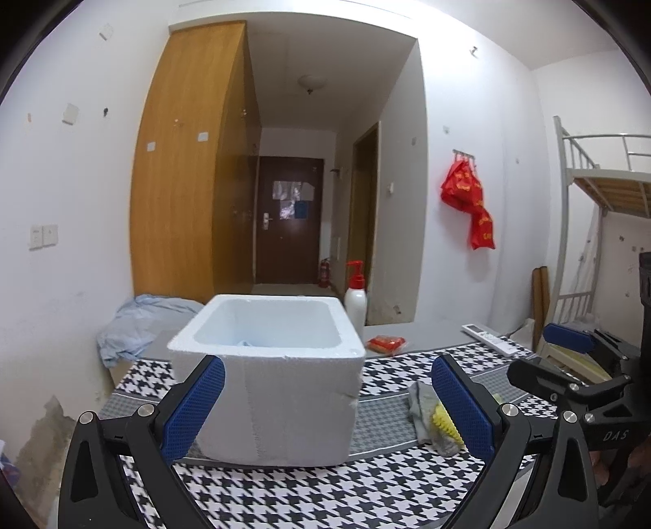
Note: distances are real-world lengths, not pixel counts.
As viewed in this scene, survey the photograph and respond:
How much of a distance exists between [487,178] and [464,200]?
41.4 cm

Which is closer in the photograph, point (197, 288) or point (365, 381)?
point (365, 381)

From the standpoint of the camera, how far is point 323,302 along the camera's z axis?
1.132 feet

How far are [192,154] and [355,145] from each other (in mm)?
2060

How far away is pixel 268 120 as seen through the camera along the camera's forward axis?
10.205 ft

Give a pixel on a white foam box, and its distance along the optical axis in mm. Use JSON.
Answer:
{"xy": [280, 391], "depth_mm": 201}

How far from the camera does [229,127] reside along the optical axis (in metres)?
1.369

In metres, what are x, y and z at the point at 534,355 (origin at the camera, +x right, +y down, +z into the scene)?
(0.532, 0.186, 0.460)

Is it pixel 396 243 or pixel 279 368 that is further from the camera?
pixel 396 243

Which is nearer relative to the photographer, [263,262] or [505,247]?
[505,247]

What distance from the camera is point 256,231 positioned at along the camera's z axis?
3.741 m

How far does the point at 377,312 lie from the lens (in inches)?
85.75

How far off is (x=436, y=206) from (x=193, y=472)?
162.5 centimetres

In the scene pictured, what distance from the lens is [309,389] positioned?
20.4 cm

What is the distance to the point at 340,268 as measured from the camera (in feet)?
11.221

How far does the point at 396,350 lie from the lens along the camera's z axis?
510 mm

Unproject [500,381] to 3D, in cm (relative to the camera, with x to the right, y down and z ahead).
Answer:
(34.5, 19.7, 38.5)

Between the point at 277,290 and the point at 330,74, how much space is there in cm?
289.0
